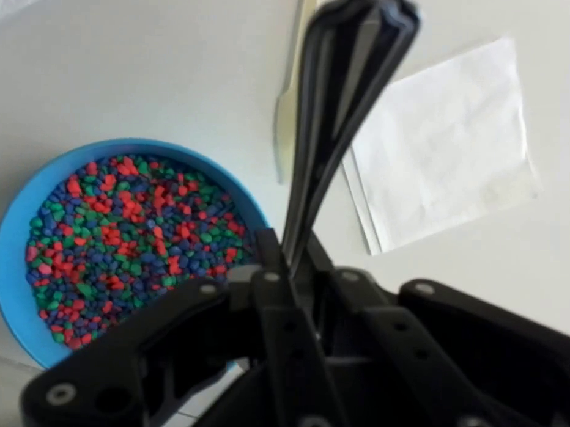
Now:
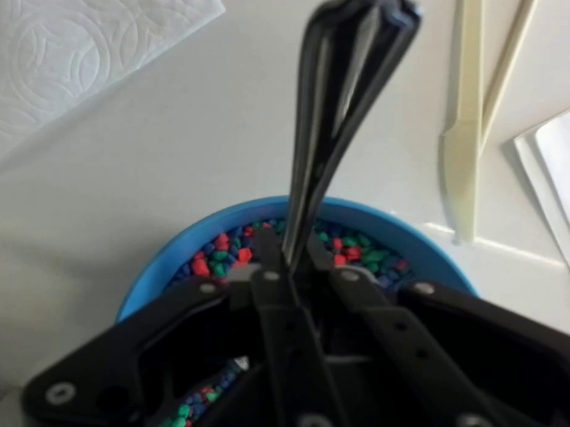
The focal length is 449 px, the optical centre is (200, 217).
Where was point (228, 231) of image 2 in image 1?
[97, 160]
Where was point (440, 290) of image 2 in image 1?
on the gripper
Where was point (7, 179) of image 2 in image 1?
out of view
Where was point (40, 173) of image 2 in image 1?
out of view
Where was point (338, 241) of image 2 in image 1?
[181, 176]
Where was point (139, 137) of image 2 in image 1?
[29, 68]
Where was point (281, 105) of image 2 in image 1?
[154, 56]
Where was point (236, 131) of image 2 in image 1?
[115, 73]
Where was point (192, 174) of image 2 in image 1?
[76, 106]
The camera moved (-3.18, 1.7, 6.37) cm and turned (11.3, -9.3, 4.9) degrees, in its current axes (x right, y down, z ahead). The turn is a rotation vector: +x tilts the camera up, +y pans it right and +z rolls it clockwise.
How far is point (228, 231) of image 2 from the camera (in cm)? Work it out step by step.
In image 1: (97, 160)
Lens distortion: small
With the camera's turn undone = (97, 160) rotated by (-11.3, 9.3, -4.9) degrees = (171, 255)
Shift in x = 171 - 228 = -57 px
Pixels from centre = 171 - 200 = -29 px
Depth = (focal length · move right - pixels from centre · move ahead) / shift = (449 · (-3.18) - (-29) · 6.37) / (-57) = (-1427.82 - (-184.73)) / (-57) = -1243.09 / (-57) = 21.8 cm
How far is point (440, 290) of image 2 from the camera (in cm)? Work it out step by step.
In image 1: it moves with the camera, so can't triangulate
Depth ≈ 11.9 cm
